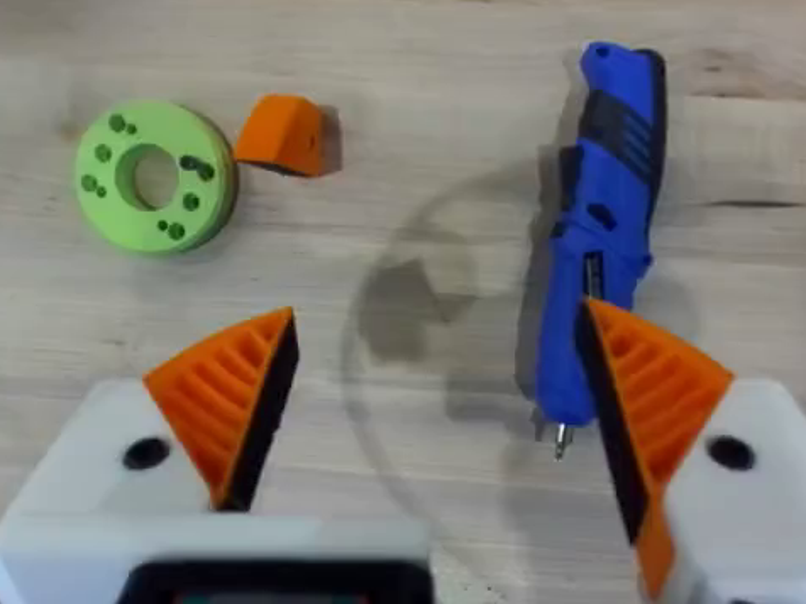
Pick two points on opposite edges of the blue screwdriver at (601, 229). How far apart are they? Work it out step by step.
Actual size ~ 21.6 cm
Endpoints: (565, 448), (631, 49)
Size in pixels = sqrt((631 - 565)**2 + (448 - 49)**2) = 404 px
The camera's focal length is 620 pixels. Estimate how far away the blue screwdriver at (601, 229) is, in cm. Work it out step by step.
Depth = focal length * actual size / size in pixels = 620 * 21.6 / 404 = 33.1 cm
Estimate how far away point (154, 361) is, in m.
0.383
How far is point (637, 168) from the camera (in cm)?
31.8
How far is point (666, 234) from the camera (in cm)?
35.6
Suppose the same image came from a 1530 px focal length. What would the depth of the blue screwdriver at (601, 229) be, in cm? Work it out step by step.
Depth = focal length * actual size / size in pixels = 1530 * 21.6 / 404 = 81.8 cm
